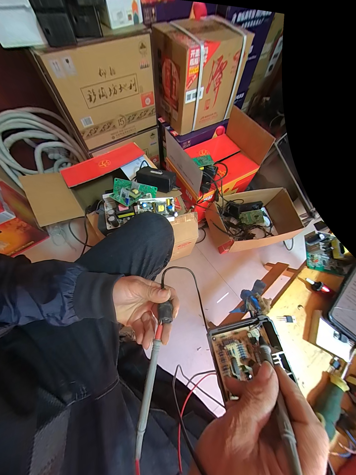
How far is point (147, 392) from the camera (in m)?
0.200
